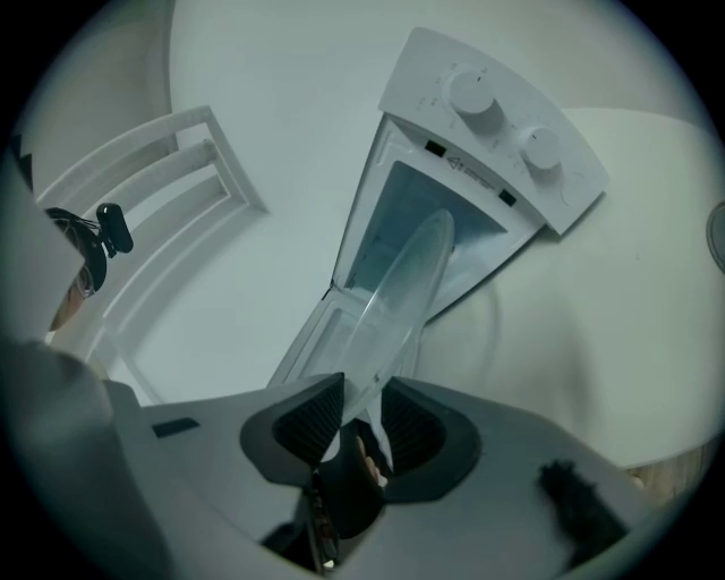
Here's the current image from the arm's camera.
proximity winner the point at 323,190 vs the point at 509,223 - The point at 509,223
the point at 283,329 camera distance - 21.7 inches
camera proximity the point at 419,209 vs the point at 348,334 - The point at 348,334
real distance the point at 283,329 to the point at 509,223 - 25.1 inches
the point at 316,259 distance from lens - 29.0 inches
